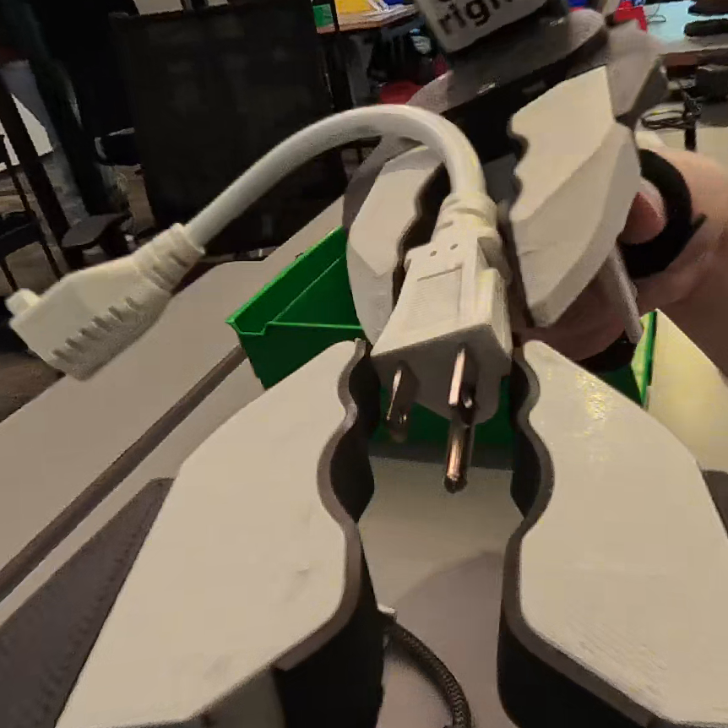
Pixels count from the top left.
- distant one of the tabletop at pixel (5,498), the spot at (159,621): The tabletop at pixel (5,498)
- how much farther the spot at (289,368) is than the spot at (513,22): 27.8 centimeters
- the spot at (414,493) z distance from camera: 45.9 centimeters
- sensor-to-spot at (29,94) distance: 272.5 centimeters
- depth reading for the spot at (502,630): 7.3 centimeters
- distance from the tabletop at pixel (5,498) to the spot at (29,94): 260.0 centimeters
